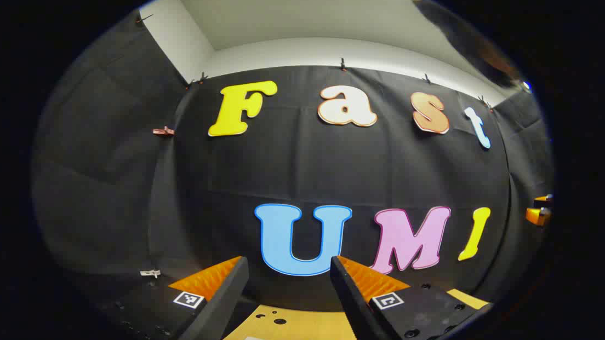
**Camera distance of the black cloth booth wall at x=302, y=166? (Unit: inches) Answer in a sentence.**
The black cloth booth wall at x=302, y=166 appears at a camera distance of 22.4 inches.

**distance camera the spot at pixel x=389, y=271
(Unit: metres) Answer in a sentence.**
The spot at pixel x=389, y=271 is at a depth of 0.527 metres.

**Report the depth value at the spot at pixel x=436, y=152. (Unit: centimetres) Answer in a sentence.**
Seen from the camera, the spot at pixel x=436, y=152 lies at a depth of 55.6 centimetres.

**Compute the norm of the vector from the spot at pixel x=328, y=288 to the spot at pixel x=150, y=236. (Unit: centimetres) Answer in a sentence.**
A string stretched from the spot at pixel x=328, y=288 to the spot at pixel x=150, y=236 would measure 78.7 centimetres.

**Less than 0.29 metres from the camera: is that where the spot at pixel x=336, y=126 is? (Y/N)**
N

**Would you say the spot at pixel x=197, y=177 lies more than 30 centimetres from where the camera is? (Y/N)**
Y

